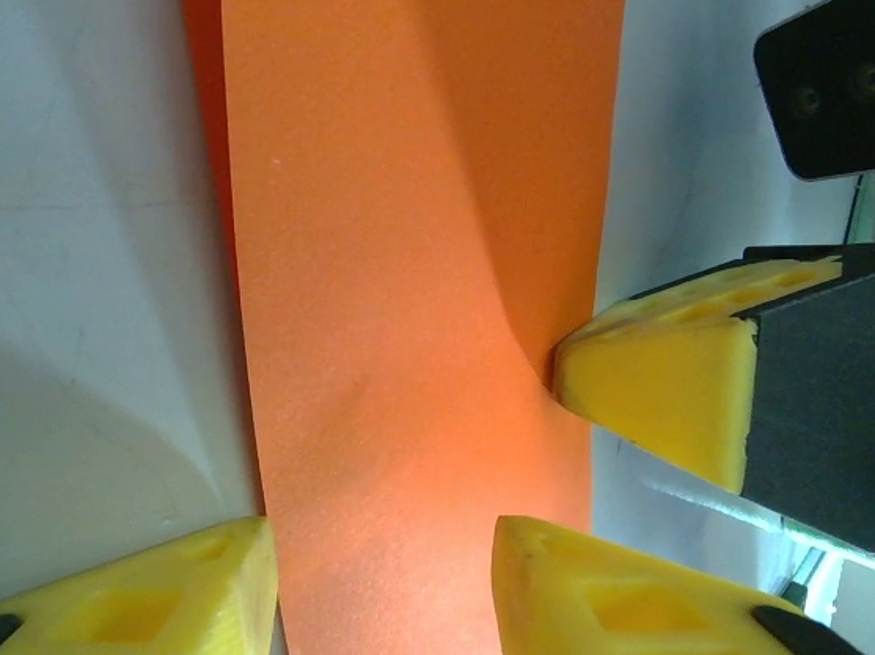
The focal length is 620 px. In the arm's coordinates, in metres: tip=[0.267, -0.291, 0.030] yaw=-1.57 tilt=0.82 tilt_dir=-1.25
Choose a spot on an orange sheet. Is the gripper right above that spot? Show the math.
Orange sheet: pixel (420, 87)
Spot straight below the gripper: (324, 515)
Gap right in the image ≈ 0.021 m
Gap up in the image ≈ 0.069 m
Image right, in the arm's axes = (cos(yaw), sin(yaw)) = (cos(-1.57), sin(-1.57)) = (0.001, -1.000)
Image up, in the arm's axes = (-sin(yaw), cos(yaw)) = (1.000, 0.001)
Move = gap right × image right + gap up × image up = 0.021 × (0.001, -1.000) + 0.069 × (1.000, 0.001) = (0.069, -0.021) m
New position = tip + move = (0.267, -0.291) + (0.069, -0.021) = (0.336, -0.312) m
Length of the move = √(0.069² + (-0.021)²) = 0.072 m
Lined up (within 0.02 m)? 0.072 ≥ 0.02, so no
